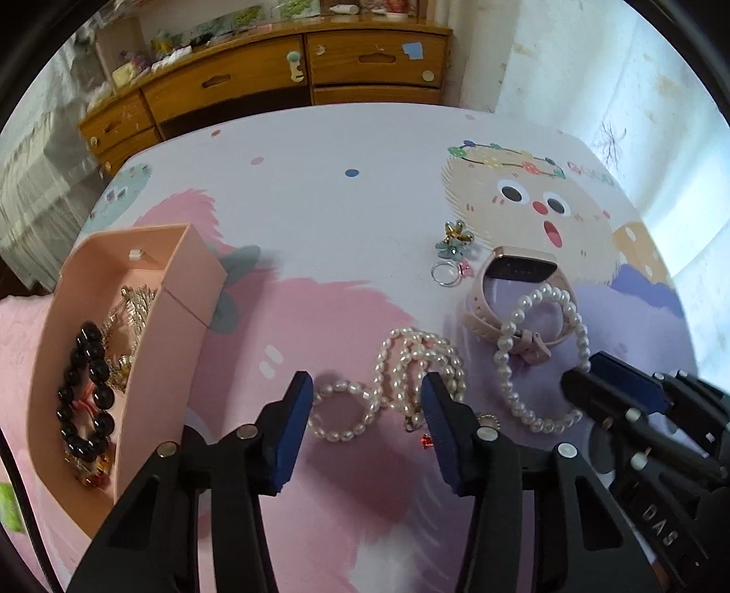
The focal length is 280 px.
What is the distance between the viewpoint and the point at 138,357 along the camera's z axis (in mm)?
89

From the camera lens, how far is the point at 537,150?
22.7 cm

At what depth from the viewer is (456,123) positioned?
0.786 ft

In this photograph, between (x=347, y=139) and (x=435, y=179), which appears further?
(x=347, y=139)

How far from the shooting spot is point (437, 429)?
0.308 feet

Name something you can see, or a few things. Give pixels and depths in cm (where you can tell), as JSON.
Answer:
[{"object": "flower brooch", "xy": [456, 237], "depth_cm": 14.9}, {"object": "black bead bracelet", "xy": [86, 383]}, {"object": "pink box", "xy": [182, 292], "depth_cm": 11.7}, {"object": "ring", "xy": [445, 273]}, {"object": "coiled small-pearl necklace", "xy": [402, 360]}, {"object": "wooden dresser", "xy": [365, 59]}]

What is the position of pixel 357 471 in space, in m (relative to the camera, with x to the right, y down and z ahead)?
(-0.003, 0.074, 0.113)

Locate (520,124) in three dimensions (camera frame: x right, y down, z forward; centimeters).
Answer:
(19.7, -23.1, 25.4)

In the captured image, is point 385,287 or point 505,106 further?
point 505,106

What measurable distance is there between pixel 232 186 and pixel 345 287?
138 mm

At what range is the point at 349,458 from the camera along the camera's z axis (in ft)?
0.38

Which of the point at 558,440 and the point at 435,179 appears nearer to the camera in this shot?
the point at 558,440

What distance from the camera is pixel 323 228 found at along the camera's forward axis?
0.567 feet

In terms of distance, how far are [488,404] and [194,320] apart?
0.16 m

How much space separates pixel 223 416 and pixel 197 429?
19mm

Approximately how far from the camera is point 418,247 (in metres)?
0.17

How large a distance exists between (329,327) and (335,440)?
0.06 metres

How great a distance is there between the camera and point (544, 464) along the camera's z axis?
0.202 feet
